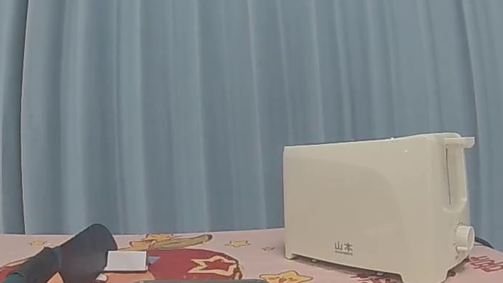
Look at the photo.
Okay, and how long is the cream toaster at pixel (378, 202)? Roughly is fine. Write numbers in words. two hundred thirty-five millimetres
